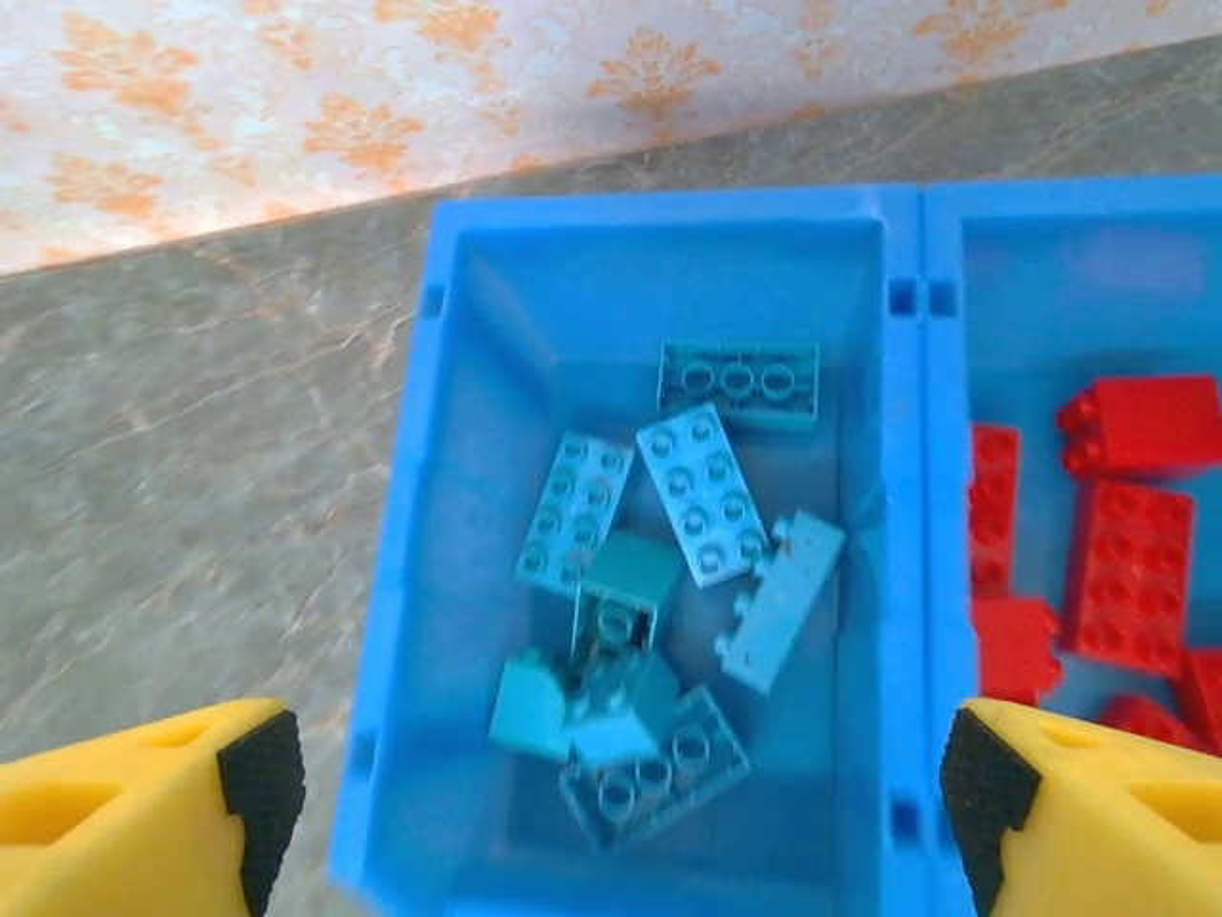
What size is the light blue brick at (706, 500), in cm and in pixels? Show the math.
True span ≈ 6.3 cm
Edges: (672, 418), (737, 573)
Apparent span = √((737 − 672)² + (573 − 418)²) = 168 px
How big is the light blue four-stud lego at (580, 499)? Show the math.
True span ≈ 6.3 cm
Edges: (549, 589), (601, 442)
Apparent span = √((601 − 549)² + (589 − 442)²) = 156 px
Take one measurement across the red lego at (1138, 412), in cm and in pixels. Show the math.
True span ≈ 3.4 cm
Edges: (1137, 378), (1141, 473)
Apparent span = √((1141 − 1137)² + (473 − 378)²) = 95 px
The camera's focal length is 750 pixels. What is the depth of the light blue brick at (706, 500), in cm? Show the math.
Distance from the camera = focal length × true span ÷ apparent span = 750 × 6.3 ÷ 168 = 28.1 cm
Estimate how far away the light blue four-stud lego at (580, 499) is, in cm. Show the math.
Distance from the camera = focal length × true span ÷ apparent span = 750 × 6.3 ÷ 156 = 30.3 cm
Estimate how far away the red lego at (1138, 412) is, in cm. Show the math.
Distance from the camera = focal length × true span ÷ apparent span = 750 × 3.4 ÷ 95 = 26.8 cm
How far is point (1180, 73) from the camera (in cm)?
32.7
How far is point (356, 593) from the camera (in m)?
0.336
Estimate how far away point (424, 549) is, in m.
0.227
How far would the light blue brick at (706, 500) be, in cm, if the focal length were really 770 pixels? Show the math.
Distance from the camera = focal length × true span ÷ apparent span = 770 × 6.3 ÷ 168 = 28.9 cm
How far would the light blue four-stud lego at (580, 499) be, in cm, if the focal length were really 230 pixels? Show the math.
Distance from the camera = focal length × true span ÷ apparent span = 230 × 6.3 ÷ 156 = 9.3 cm
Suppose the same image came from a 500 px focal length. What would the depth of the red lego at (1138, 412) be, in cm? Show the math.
Distance from the camera = focal length × true span ÷ apparent span = 500 × 3.4 ÷ 95 = 17.9 cm
